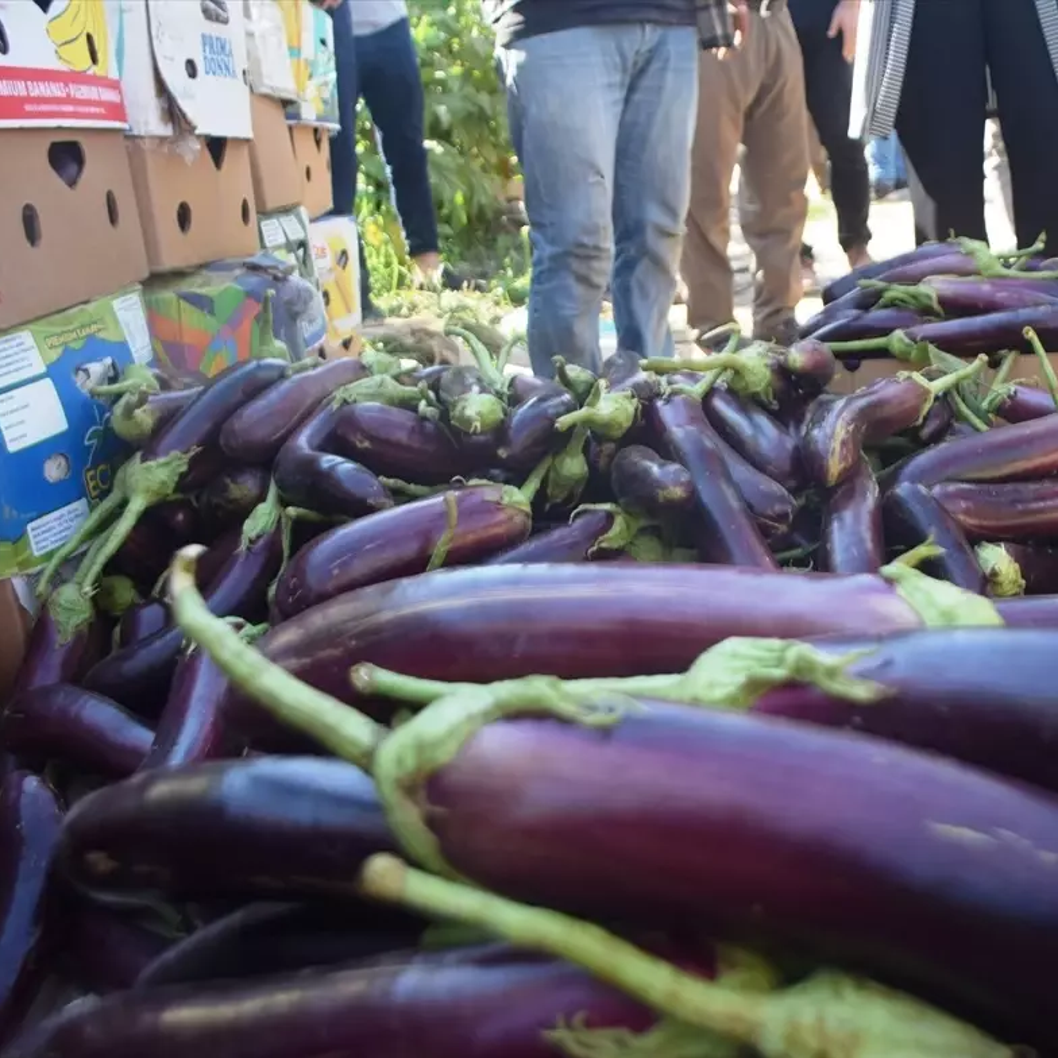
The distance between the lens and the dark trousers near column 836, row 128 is 160.2 inches.
